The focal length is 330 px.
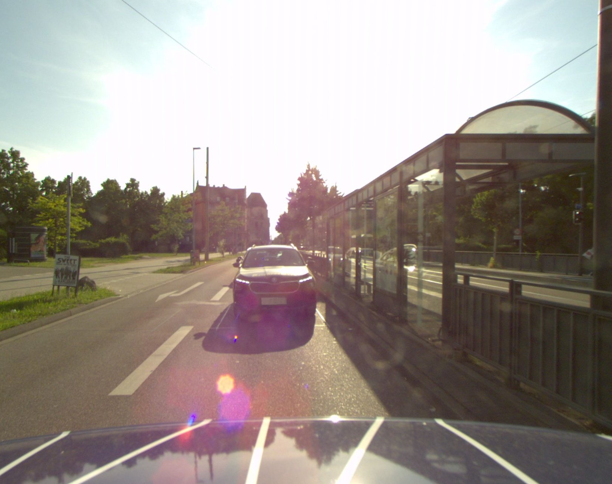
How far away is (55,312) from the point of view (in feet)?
24.1

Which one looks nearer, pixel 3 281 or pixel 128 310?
pixel 128 310

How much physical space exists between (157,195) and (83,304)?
188ft

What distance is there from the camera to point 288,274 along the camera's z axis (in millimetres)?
7403

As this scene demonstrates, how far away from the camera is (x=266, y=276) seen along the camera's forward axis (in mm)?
6973

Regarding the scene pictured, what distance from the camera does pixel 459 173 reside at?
4195 mm

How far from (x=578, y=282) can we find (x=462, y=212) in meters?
25.4

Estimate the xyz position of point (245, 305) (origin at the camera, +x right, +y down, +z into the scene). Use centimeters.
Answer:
(-123, 125, 640)

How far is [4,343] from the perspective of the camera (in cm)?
513

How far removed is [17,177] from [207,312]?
44.5 meters

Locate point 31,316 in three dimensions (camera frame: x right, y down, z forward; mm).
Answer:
(-6129, 1648, 6718)

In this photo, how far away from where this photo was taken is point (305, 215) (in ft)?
65.2

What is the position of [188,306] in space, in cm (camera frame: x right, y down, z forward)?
(-337, 181, 904)

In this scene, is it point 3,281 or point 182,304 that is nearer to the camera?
point 182,304

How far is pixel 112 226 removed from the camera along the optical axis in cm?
5177

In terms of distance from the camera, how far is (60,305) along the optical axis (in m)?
8.07

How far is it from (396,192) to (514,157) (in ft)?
5.73

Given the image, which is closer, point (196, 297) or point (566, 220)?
point (196, 297)

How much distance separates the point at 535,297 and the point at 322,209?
10.8 meters

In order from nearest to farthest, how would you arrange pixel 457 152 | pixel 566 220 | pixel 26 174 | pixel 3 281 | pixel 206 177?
pixel 457 152
pixel 3 281
pixel 566 220
pixel 206 177
pixel 26 174

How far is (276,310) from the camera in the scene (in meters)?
6.23

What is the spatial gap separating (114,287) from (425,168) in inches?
470

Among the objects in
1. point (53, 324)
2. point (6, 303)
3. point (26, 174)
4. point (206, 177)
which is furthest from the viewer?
point (26, 174)
